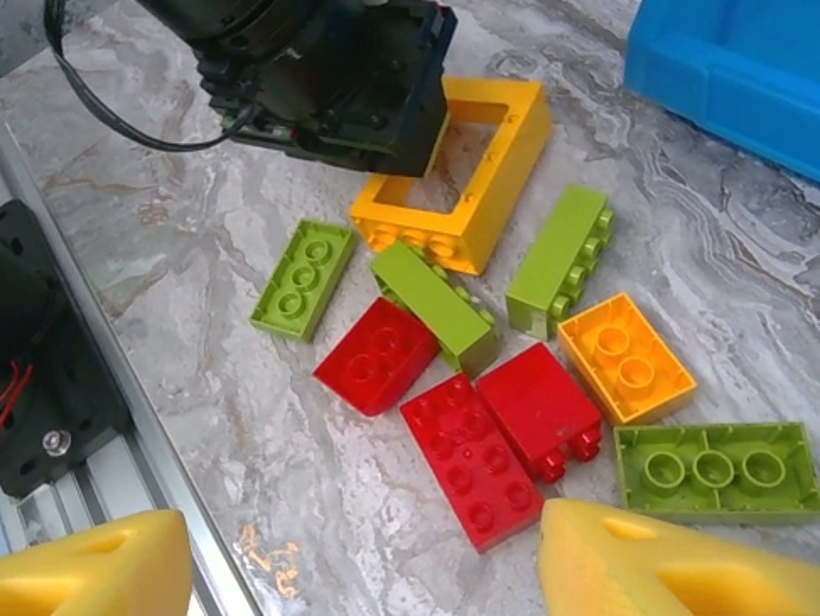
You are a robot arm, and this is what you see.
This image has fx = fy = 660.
What width must the gripper clear to close on the orange brick? I need it in mm. about 34 millimetres
For this image, determine the depth of the metal rail. I need it in mm. about 318 millimetres
Can you estimate how long the orange brick is? I need it in mm. about 49 millimetres
When you look at this picture and think about how far things are from the camera, which would you say is nearer, the blue bin or the orange brick? the orange brick
